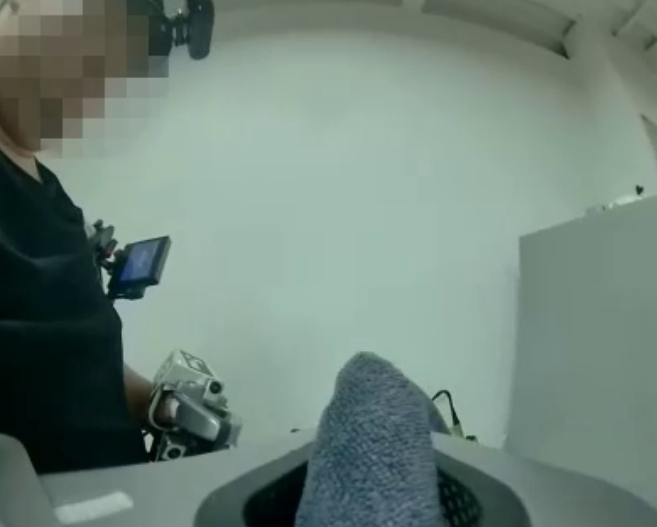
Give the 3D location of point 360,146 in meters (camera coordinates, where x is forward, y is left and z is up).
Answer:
(0.831, -0.097, 0.395)

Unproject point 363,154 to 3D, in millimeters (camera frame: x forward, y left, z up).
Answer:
(823, -108, 362)

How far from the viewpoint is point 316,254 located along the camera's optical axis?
0.772m

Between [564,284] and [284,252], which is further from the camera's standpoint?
[284,252]

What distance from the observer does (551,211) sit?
2.379 feet

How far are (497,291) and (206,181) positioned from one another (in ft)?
3.396

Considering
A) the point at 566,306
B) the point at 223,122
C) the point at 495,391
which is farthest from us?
the point at 223,122

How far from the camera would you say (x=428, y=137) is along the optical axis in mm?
820

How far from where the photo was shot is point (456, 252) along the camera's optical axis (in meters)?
0.737

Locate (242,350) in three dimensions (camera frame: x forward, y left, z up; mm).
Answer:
(738, 266, -254)

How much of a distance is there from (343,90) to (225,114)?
0.445 m

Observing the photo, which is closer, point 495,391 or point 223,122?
point 495,391

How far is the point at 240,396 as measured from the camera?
0.712m

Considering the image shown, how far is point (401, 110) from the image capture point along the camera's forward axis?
851mm

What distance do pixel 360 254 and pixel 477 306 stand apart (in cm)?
40.1

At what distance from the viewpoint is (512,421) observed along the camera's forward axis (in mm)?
478

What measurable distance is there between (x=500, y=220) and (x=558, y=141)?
540mm

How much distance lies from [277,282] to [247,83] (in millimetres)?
816

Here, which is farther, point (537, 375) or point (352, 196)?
point (352, 196)

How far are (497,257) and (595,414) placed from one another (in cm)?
54.7

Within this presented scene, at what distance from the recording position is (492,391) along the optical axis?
0.634 m

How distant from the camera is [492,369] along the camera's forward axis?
0.650m

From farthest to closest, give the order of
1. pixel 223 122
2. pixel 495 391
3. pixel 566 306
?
pixel 223 122 > pixel 495 391 > pixel 566 306
